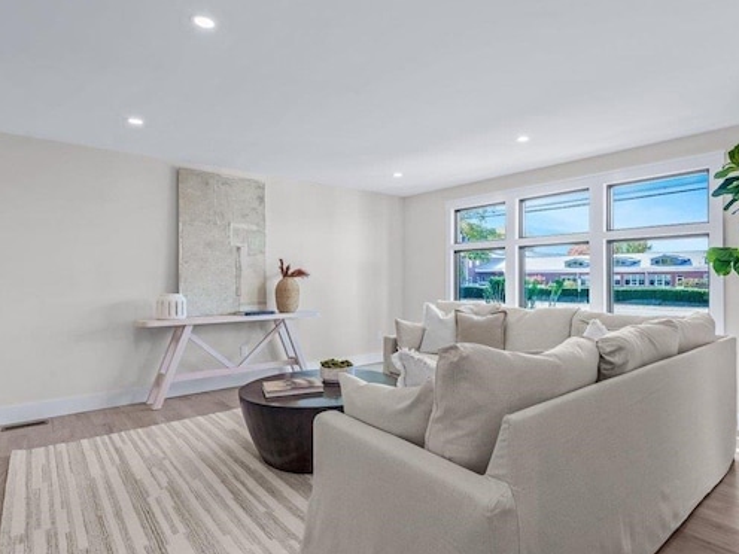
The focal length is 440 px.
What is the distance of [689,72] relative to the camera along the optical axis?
8.00 ft

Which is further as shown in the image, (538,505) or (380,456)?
(380,456)

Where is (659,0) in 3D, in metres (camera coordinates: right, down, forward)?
(1.24, -1.18, 1.84)

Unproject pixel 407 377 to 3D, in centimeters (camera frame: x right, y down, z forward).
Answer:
(17, 43, 187)

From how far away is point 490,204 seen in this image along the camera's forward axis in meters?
5.24

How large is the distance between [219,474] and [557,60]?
3028mm

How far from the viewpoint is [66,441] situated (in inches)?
130

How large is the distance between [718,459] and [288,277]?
4010mm

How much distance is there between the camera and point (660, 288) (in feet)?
12.3

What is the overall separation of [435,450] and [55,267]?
13.0 feet

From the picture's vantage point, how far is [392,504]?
4.34 feet

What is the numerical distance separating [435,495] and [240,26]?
2169 mm

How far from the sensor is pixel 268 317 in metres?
4.65

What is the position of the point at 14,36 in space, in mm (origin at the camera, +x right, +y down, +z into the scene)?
(-1696, -1151, 2321)

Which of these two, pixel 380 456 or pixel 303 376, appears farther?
pixel 303 376

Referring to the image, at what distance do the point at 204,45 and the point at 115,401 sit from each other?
3.31m

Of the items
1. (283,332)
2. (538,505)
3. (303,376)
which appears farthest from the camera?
(283,332)

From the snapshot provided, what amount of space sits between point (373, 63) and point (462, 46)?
0.50 meters

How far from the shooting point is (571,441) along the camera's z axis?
131cm

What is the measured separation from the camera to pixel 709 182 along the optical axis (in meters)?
3.39

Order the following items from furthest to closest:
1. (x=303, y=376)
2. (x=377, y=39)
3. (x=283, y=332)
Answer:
1. (x=283, y=332)
2. (x=303, y=376)
3. (x=377, y=39)

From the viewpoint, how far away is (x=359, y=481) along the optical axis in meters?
1.47

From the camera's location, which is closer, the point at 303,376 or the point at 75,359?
the point at 303,376
